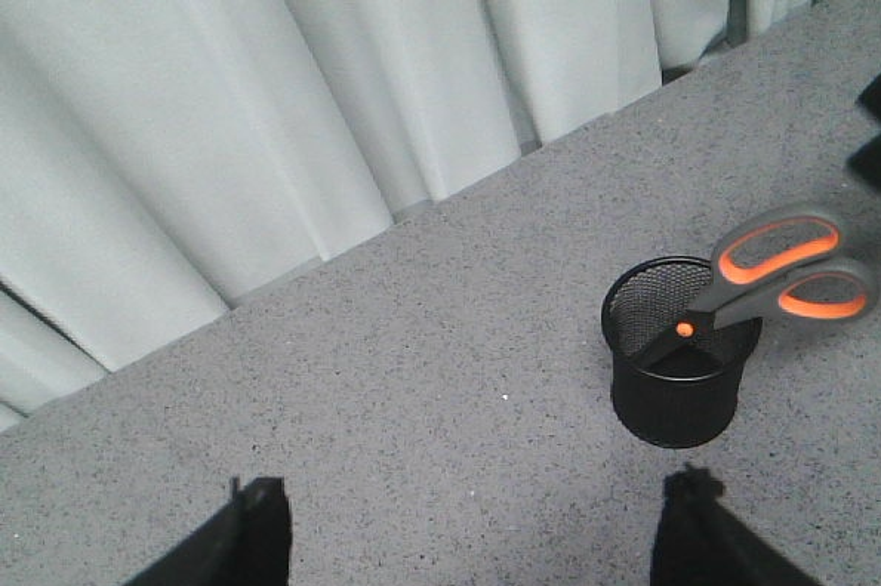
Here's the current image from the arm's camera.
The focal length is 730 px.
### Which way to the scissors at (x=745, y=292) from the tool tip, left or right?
right

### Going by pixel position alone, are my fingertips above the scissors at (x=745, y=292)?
no

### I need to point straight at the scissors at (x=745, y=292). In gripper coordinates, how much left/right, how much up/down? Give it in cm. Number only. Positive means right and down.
(15.7, 5.5)

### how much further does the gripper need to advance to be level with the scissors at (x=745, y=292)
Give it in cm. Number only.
29.4

